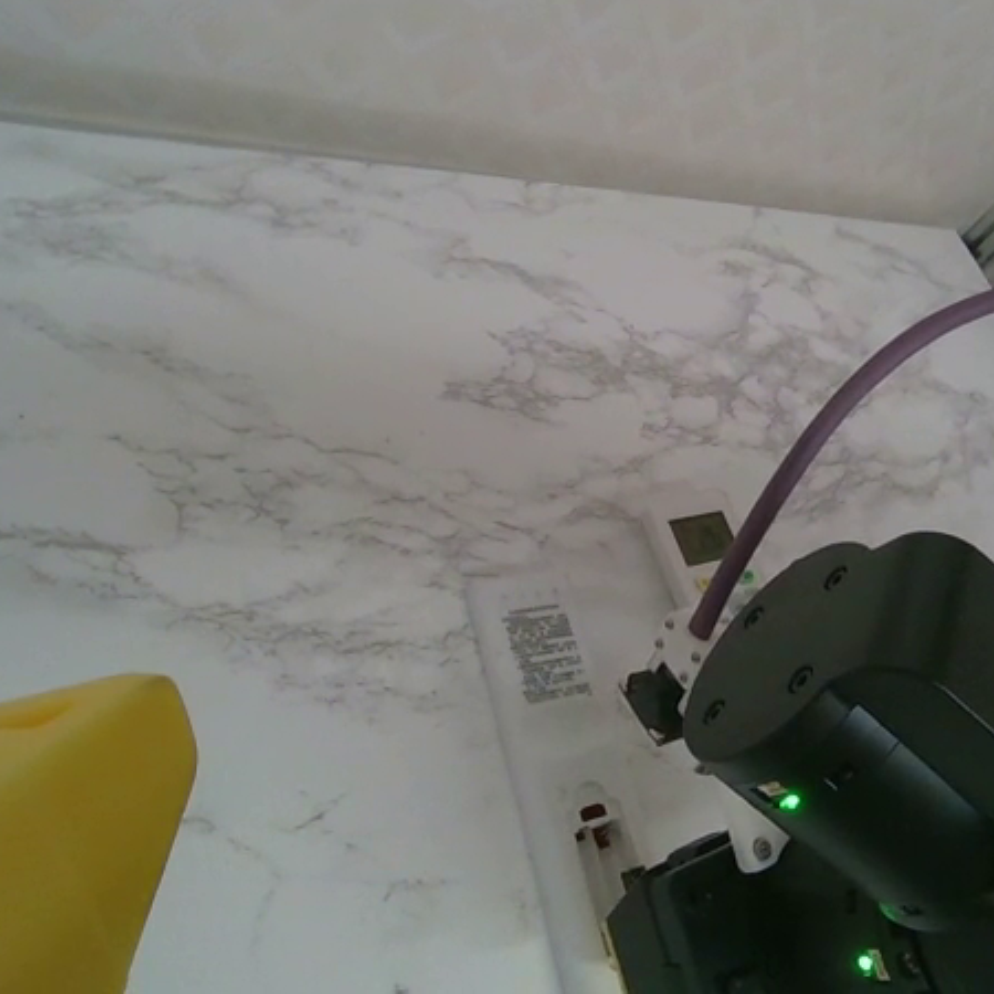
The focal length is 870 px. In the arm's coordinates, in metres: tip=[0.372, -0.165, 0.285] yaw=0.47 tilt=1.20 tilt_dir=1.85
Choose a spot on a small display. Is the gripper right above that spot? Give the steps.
Small display: pixel (699, 535)
Going straight down, the gripper lands at: (277, 967)
Offset right in the picture ~ 0.163 m
Offset up in the picture ~ 0.208 m
Picture right, in the arm's axes = (cos(yaw), sin(yaw)) = (cos(0.47), sin(0.47)) = (0.892, 0.453)
Picture up, in the arm's axes = (-sin(yaw), cos(yaw)) = (-0.453, 0.892)
Move = offset right * picture right + offset up * picture up = 0.163 * (0.892, 0.453) + 0.208 * (-0.453, 0.892) = (0.051, 0.259) m
Goal = tip + move = (0.372, -0.165) + (0.051, 0.259) = (0.423, 0.094) m
Length of the move = sqrt(0.051**2 + 0.259**2) = 0.264 m
Lined up (within 0.02 m)? 0.264 >= 0.02, so no
